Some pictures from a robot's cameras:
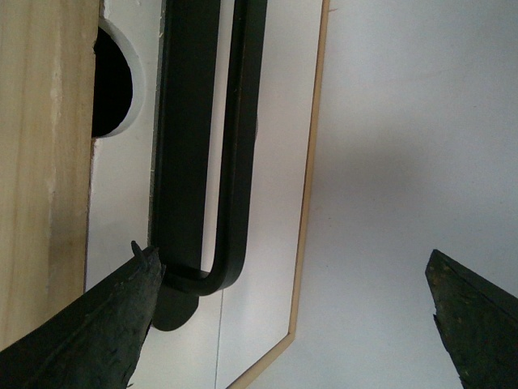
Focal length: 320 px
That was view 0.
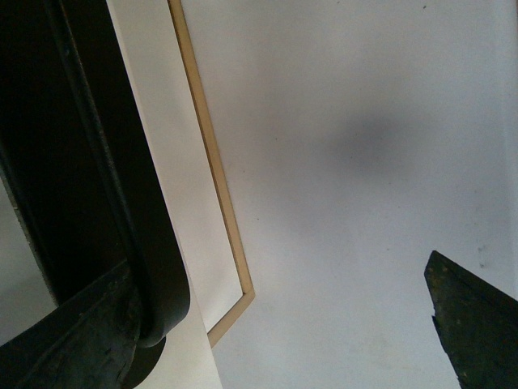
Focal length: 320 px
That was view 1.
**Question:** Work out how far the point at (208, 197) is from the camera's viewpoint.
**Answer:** Its depth is about 26.6 cm.

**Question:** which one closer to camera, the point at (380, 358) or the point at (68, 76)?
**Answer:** The point at (68, 76) is closest.

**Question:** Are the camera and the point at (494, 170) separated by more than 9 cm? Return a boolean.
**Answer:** true

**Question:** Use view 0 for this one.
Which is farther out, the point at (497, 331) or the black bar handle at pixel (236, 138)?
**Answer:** The black bar handle at pixel (236, 138) is more distant.

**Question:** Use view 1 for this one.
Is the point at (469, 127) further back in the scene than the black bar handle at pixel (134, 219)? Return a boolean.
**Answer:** true

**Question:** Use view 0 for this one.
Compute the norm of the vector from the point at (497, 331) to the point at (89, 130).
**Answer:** Roughly 13.0 cm.

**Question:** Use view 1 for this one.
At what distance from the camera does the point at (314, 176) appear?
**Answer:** Around 23.3 cm.

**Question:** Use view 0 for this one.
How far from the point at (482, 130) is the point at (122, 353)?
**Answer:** Just about 25.0 cm.

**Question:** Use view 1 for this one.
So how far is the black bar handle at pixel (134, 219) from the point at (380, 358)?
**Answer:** I get 24.4 cm.

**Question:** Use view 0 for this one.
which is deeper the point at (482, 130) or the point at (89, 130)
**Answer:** The point at (482, 130) is further away.

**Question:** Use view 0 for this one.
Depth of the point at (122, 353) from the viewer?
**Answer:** 7.9 cm, roughly.

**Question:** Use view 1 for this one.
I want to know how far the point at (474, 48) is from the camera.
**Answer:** 16.6 cm from the camera.

